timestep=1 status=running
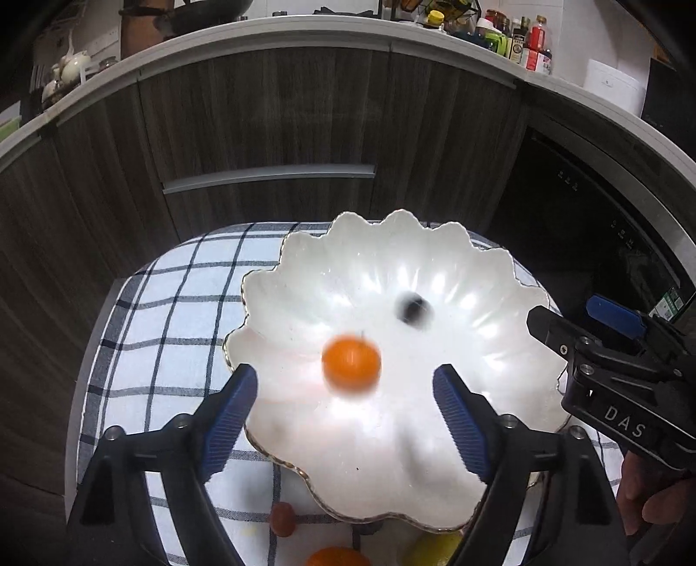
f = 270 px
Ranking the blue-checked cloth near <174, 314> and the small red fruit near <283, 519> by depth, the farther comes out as the blue-checked cloth.
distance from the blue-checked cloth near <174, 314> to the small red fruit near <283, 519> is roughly 22.5 centimetres
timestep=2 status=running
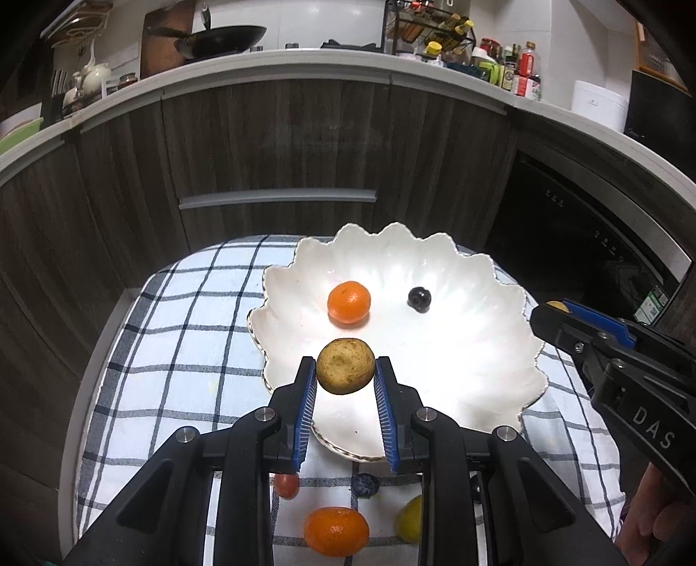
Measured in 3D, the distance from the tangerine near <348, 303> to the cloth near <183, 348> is 18.5 centimetres.
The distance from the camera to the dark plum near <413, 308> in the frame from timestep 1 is 26.9 centimetres.
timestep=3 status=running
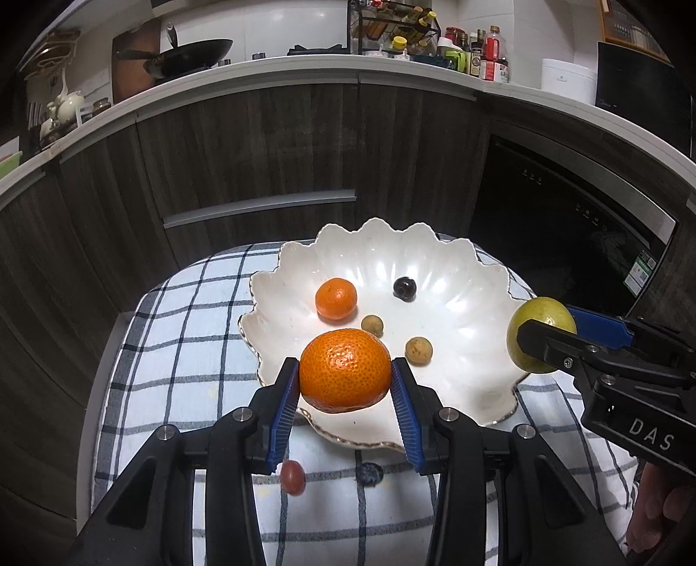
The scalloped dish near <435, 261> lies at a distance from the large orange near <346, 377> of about 26.1 centimetres.
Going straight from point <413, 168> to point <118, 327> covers 121.1 centimetres.
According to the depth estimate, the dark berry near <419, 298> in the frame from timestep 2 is 29.7 centimetres from the camera.
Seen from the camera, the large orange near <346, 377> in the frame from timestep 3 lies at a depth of 10.4 centimetres.
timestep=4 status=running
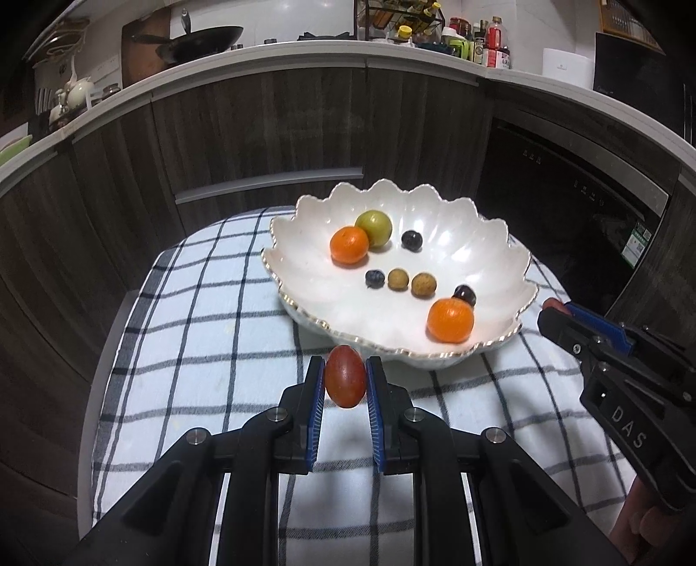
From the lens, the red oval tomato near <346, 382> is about 10.9 centimetres away.
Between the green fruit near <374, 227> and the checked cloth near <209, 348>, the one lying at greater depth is the green fruit.
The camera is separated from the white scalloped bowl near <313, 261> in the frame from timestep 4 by 30.8 centimetres.
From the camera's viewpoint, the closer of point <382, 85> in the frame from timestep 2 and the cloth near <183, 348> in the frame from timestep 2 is the cloth near <183, 348> in the frame from timestep 2.
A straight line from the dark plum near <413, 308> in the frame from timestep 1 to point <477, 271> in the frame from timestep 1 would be 8.1 centimetres long.
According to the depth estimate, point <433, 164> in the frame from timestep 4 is 73.9 centimetres from the camera.
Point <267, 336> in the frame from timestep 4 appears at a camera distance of 25.0 centimetres.
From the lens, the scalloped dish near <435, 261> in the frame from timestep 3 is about 32.5 centimetres away.
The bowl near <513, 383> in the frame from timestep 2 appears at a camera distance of 20.4 centimetres.
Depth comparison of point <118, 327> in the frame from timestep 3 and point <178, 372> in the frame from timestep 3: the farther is point <118, 327> in the frame from timestep 3.
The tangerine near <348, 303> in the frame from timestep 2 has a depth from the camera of 26.7 centimetres.
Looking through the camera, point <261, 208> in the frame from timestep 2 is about 69.7 centimetres away.
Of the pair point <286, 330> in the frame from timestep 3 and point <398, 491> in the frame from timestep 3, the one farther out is point <286, 330> in the frame from timestep 3.
